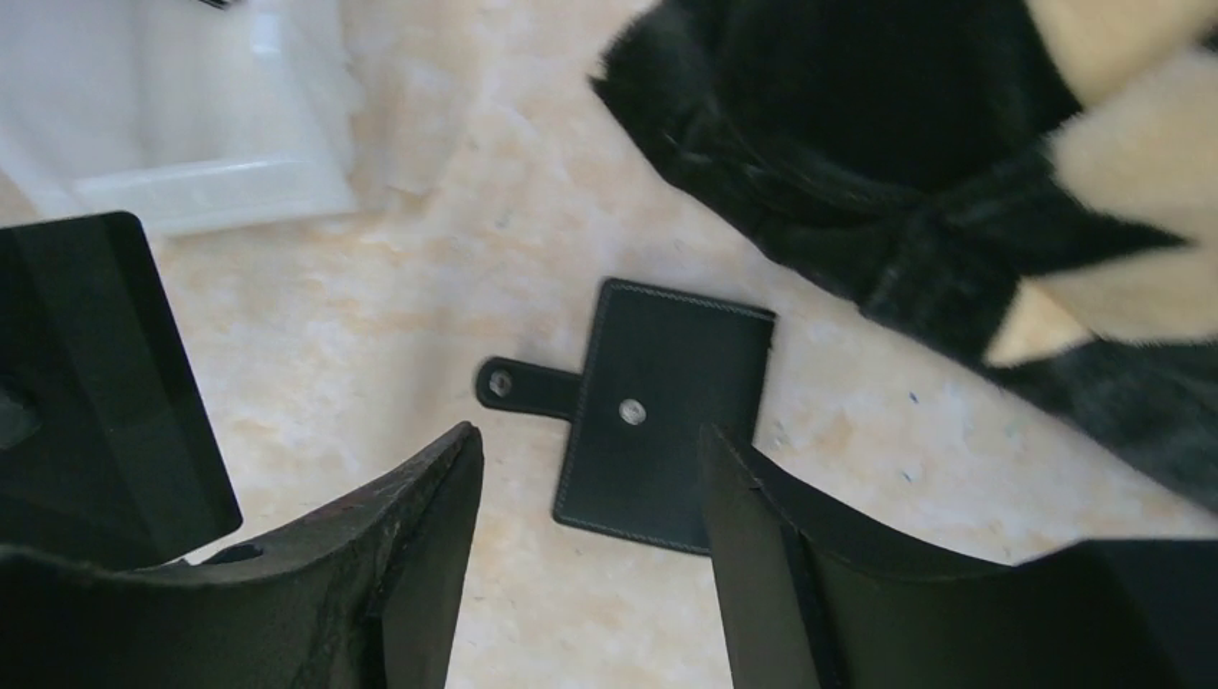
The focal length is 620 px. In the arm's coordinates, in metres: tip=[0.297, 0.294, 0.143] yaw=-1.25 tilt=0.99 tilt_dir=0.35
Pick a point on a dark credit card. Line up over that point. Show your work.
Dark credit card: pixel (101, 388)
Going straight down, the gripper lands at: (610, 429)
Gap right in the picture ≈ -0.100 m
Gap up in the picture ≈ 0.010 m
Picture right, in the arm's axes = (cos(yaw), sin(yaw)) = (cos(-1.25), sin(-1.25)) = (0.315, -0.949)
Picture up, in the arm's axes = (-sin(yaw), cos(yaw)) = (0.949, 0.315)
Move = gap right × picture right + gap up × picture up = -0.100 × (0.315, -0.949) + 0.010 × (0.949, 0.315) = (-0.022, 0.098) m
Target = tip + move = (0.297, 0.294) + (-0.022, 0.098) = (0.275, 0.392) m
Distance to move = √((-0.022)² + 0.098²) = 0.100 m
Already lined up (within 0.02 m)? 0.100 ≥ 0.02, so no
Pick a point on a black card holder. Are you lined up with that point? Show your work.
Black card holder: pixel (659, 415)
Going straight down, the gripper lands at: (610, 429)
Gap right in the picture ≈ 0.020 m
Gap up in the picture ≈ 0.006 m
Picture right, in the arm's axes = (cos(yaw), sin(yaw)) = (cos(-1.25), sin(-1.25)) = (0.315, -0.949)
Picture up, in the arm's axes = (-sin(yaw), cos(yaw)) = (0.949, 0.315)
Move = gap right × picture right + gap up × picture up = 0.020 × (0.315, -0.949) + 0.006 × (0.949, 0.315) = (0.012, -0.017) m
Target = tip + move = (0.297, 0.294) + (0.012, -0.017) = (0.309, 0.277) m
Distance to move = √(0.012² + (-0.017)²) = 0.021 m
Lined up (within 0.02 m)? 0.021 ≥ 0.02, so no
